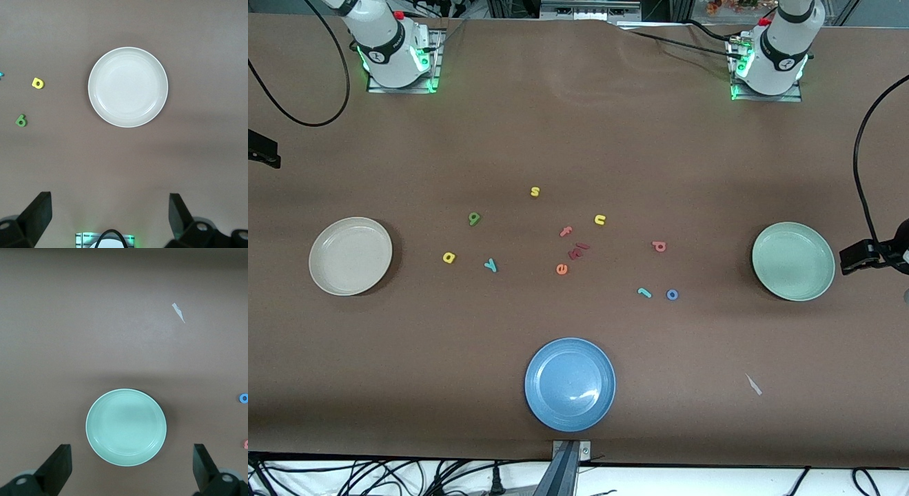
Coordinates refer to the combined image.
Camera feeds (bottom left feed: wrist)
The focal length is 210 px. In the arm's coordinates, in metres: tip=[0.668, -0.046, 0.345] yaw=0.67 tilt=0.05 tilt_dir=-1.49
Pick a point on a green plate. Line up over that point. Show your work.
Green plate: pixel (126, 427)
Spot straight below the gripper: (145, 377)
Gap right in the image ≈ -0.052 m
Gap up in the image ≈ -0.126 m
Image right, in the arm's axes = (cos(yaw), sin(yaw)) = (cos(0.67), sin(0.67)) = (0.784, 0.621)
Image up, in the arm's axes = (-sin(yaw), cos(yaw)) = (-0.621, 0.784)
Move = gap right · image right + gap up · image up = -0.052 · (0.784, 0.621) + (-0.126) · (-0.621, 0.784) = (0.037, -0.131) m
New position = tip + move = (0.668, -0.046) + (0.037, -0.131) = (0.705, -0.177) m
Length of the move = √(0.037² + (-0.131)²) = 0.136 m
Lined up before moving (within 0.02 m)? 0.136 ≥ 0.02, so no
